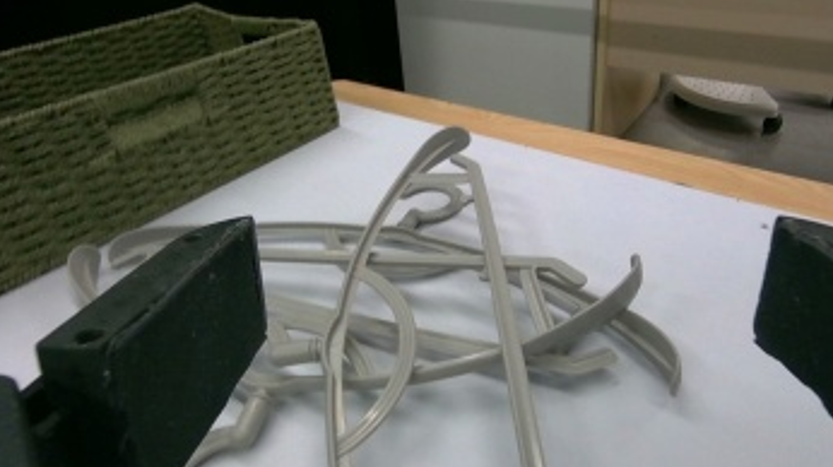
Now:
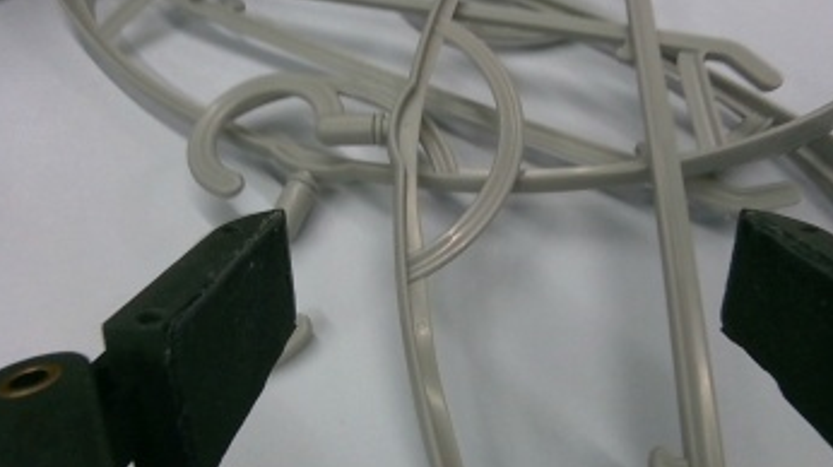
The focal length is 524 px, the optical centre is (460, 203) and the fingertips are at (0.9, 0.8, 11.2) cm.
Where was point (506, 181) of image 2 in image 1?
[405, 374]
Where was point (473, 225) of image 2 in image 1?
[382, 408]
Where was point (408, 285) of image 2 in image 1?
[336, 460]
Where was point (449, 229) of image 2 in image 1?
[365, 414]
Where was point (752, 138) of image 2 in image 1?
[564, 320]
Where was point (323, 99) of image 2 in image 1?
[275, 333]
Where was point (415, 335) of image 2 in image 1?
out of view
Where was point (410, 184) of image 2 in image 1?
[337, 386]
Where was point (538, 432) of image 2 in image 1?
out of view
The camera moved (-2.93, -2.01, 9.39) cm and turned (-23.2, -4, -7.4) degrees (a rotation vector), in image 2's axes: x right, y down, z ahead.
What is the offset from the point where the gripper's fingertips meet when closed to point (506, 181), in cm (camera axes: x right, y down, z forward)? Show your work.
In image 1: (405, 374)
Lens distortion: small
Without the rotation = (405, 374) rotated by (23.2, 4, 7.4) degrees = (437, 150)
Disparity in x = 437 - 506 = -69 px
Pixels from centre = 437 - 460 = -23 px
Depth = (focal length · move right - pixels from centre · move ahead) / disparity = (524 · (-2.93) - (-23) · 9.39) / (-69) = (-1535.32 - (-215.97)) / (-69) = -1319.35 / (-69) = 19.1 cm
Right of the camera = (x - centre x) · depth / focal length = (506 - 460) · 19.1 / 524 = 1.7 cm
Down from the camera = (y - centre y) · depth / focal length = (181 - 203) · 19.1 / 524 = -0.8 cm
From the fingertips = (right, down, depth) - fingertips = (1.7, -0.8, 19.1) - (0.9, 0.8, 11.2) = (0.8, -1.6, 7.9) cm
Between the fingers? no
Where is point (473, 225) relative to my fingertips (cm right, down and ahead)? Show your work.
In image 1: (382, 408)
Lens distortion: small
Without the rotation = (382, 408) rotated by (23.2, 4, 7.4) degrees = (413, 178)
Disparity in x = 413 - 473 = -60 px
Pixels from centre = 413 - 460 = -47 px
Depth = (focal length · move right - pixels from centre · move ahead) / disparity = (524 · (-2.93) - (-47) · 9.39) / (-60) = (-1535.32 - (-441.33)) / (-60) = -1093.99 / (-60) = 18.2 cm
Right of the camera = (x - centre x) · depth / focal length = (473 - 460) · 18.2 / 524 = 0.5 cm
Down from the camera = (y - centre y) · depth / focal length = (225 - 203) · 18.2 / 524 = 0.8 cm
From the fingertips = (right, down, depth) - fingertips = (0.5, 0.8, 18.2) - (0.9, 0.8, 11.2) = (-0.4, 0.0, 7.0) cm
Between the fingers? no
